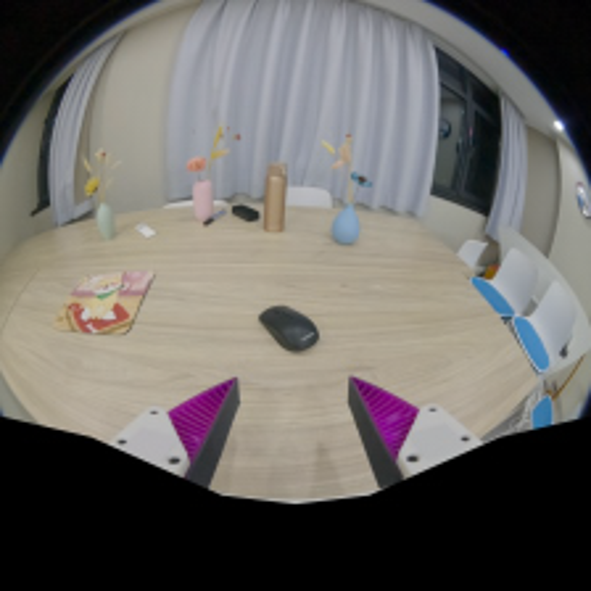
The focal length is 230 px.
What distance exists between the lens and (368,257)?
0.64 metres

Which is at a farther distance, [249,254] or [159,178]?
[159,178]

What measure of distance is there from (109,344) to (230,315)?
240 mm

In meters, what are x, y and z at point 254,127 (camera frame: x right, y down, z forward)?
(-0.228, -0.920, 1.014)

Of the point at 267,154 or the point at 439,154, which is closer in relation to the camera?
the point at 267,154

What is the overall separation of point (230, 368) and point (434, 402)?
320mm

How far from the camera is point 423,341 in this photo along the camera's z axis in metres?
0.39

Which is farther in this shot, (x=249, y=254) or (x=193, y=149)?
(x=193, y=149)

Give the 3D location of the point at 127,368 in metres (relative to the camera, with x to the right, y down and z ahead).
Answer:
(-0.260, 0.114, 0.272)

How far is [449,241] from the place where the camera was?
66.38 inches

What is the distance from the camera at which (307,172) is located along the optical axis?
122.3 cm

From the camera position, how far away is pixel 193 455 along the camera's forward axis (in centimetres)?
6.8

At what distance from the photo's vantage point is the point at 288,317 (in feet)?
1.21

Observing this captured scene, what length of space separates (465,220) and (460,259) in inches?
50.19

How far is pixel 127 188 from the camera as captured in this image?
3.545 ft

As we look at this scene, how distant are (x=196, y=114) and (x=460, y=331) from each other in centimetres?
151.3

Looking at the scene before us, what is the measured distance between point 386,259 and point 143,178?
1.45 meters

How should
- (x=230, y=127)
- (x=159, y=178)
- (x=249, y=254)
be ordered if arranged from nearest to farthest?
(x=249, y=254) < (x=230, y=127) < (x=159, y=178)

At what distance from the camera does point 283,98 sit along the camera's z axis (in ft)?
3.03

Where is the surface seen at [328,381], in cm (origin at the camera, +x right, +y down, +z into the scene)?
(4.7, 12.5, 31.4)

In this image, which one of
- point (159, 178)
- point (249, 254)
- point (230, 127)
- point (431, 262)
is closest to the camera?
point (249, 254)

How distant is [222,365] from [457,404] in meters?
0.39

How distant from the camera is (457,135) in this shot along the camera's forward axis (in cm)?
124.0
